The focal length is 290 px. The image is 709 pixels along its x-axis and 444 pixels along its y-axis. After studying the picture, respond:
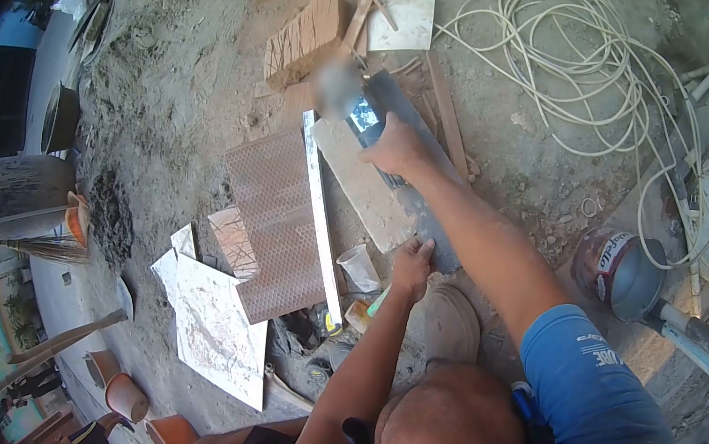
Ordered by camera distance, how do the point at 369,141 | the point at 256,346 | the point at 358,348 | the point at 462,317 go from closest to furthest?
the point at 358,348 → the point at 369,141 → the point at 462,317 → the point at 256,346

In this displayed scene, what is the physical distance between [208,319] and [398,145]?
0.736 meters

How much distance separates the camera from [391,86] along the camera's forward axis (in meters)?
0.512

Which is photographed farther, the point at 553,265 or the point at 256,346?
the point at 256,346

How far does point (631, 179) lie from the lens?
42.4 cm

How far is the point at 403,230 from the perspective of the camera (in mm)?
528

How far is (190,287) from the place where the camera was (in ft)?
2.589

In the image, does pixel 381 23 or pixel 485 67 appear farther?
pixel 381 23

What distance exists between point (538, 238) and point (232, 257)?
0.700 m

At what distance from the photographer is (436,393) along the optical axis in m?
0.187

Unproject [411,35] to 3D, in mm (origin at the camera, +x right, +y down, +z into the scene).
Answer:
(120, -441, 565)

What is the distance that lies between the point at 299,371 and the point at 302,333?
0.173m

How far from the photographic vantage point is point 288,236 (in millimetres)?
628

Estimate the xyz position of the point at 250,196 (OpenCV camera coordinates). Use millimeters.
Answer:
(-234, -59, 620)

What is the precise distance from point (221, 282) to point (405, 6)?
34.79 inches

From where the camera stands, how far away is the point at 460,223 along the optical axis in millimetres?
336

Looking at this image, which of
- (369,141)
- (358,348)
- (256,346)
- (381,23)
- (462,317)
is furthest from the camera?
(256,346)

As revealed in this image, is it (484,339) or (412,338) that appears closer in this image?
(484,339)

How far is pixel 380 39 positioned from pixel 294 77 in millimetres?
228

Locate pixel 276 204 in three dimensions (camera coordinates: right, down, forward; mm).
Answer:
(-174, -39, 629)

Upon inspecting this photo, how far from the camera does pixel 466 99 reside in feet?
1.781

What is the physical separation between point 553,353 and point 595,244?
0.342 meters

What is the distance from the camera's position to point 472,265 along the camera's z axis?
1.068ft
